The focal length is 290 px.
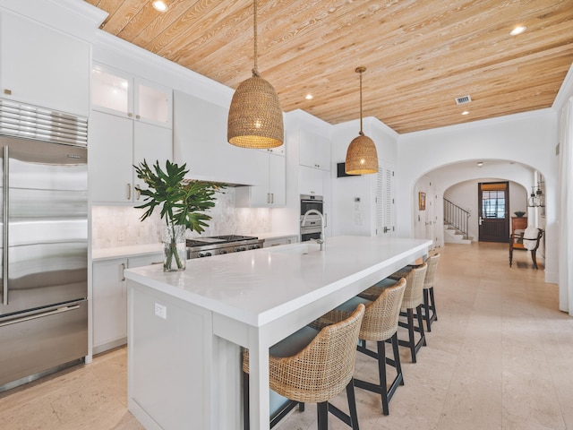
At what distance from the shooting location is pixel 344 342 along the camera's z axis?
1287 millimetres

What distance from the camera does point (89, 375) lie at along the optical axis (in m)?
2.32

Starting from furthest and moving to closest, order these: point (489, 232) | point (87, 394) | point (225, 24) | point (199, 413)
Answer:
point (489, 232)
point (225, 24)
point (87, 394)
point (199, 413)

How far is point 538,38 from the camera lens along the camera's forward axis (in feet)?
9.11

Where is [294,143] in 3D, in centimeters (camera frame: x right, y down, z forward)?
(13, -119, 483)

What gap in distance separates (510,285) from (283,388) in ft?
17.1

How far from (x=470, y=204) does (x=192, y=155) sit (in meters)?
12.2

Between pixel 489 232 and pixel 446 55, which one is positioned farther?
pixel 489 232

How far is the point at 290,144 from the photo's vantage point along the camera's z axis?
4871 mm

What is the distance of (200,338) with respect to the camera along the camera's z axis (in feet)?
4.36

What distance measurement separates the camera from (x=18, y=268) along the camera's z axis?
2082mm

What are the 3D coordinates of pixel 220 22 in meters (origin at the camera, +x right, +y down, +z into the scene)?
(-0.57, -1.66, 2.50)

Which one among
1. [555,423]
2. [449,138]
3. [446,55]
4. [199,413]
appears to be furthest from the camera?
[449,138]

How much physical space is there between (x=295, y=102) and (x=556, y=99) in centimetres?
381

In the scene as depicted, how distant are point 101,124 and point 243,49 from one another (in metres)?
1.56

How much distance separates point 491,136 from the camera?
16.8ft

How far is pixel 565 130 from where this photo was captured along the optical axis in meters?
3.48

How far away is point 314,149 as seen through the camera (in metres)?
5.15

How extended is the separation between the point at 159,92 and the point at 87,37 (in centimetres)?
86

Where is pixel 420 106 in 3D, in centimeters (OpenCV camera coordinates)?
(208, -169, 450)

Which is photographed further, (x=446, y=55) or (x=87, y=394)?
(x=446, y=55)

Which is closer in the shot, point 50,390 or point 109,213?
point 50,390

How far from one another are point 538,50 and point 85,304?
4.97 meters
